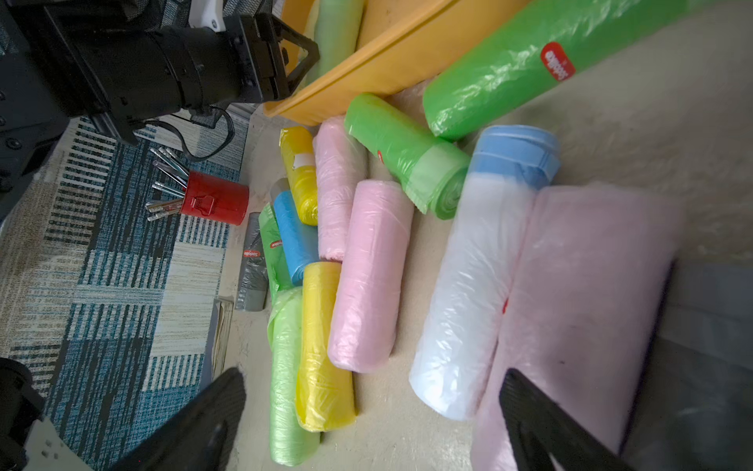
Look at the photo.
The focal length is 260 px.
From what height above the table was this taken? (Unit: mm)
174 mm

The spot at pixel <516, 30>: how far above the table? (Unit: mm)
39 mm

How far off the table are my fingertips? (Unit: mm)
102 mm

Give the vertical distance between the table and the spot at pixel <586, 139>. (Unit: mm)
0 mm

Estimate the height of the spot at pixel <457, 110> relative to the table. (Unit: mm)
34 mm

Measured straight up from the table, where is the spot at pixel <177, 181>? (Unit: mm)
131 mm

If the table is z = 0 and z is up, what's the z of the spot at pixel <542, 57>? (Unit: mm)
33 mm

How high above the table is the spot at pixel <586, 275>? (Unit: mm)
46 mm

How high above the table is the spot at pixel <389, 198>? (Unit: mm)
38 mm

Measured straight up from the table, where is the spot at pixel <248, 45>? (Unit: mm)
130 mm

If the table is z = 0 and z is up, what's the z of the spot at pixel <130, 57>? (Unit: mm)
200 mm

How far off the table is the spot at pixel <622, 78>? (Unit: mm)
0 mm

